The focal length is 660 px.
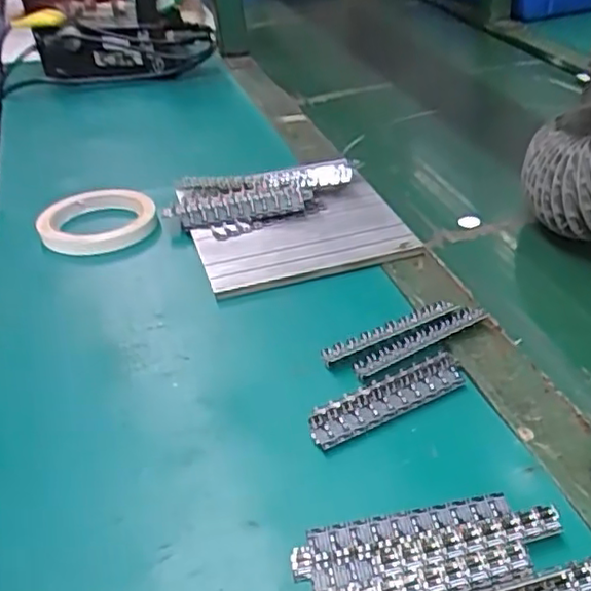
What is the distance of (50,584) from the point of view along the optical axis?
334mm

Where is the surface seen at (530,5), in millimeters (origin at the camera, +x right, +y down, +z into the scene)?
(417, -501, 1205)

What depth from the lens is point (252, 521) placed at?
1.154 feet

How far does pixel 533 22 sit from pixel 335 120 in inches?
20.56

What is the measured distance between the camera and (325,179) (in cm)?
66.6

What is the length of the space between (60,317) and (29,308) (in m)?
0.024

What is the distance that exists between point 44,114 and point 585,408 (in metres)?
0.783

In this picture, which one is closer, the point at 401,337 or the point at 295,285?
the point at 401,337

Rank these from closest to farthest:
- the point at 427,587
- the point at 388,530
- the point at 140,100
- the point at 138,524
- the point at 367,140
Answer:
the point at 427,587 → the point at 388,530 → the point at 138,524 → the point at 367,140 → the point at 140,100

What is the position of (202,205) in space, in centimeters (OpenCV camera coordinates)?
(-8.1, -7.8, 63.8)

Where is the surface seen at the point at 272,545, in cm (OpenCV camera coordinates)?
(-1.2, 13.1, 33.6)

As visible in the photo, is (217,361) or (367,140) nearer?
(217,361)

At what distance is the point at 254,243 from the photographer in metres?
0.599

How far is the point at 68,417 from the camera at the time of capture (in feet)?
1.454

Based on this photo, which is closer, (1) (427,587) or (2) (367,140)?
(1) (427,587)

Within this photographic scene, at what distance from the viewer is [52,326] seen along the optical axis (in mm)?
514

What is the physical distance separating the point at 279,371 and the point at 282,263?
136mm

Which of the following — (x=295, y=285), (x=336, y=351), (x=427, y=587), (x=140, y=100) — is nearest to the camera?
(x=427, y=587)

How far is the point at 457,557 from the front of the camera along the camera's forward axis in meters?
0.306

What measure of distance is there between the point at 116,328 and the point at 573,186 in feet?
1.208

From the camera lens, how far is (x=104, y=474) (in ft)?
1.324

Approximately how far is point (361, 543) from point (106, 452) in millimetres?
181

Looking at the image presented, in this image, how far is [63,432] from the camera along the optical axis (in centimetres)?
43.4
